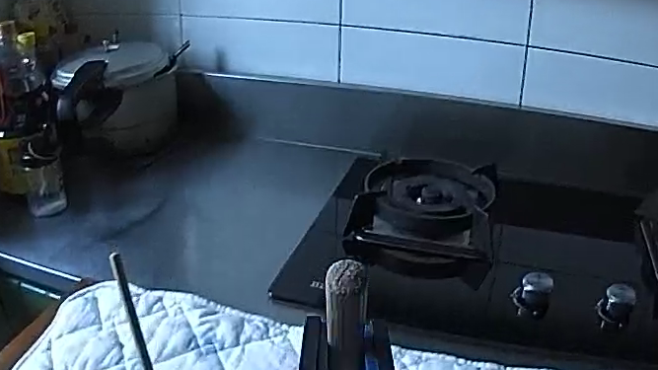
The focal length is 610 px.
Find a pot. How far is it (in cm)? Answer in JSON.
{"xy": [138, 72], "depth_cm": 98.7}
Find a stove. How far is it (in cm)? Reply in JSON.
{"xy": [477, 255], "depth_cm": 78.7}
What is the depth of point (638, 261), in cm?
78.5
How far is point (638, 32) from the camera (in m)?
0.887
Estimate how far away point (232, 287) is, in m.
0.739
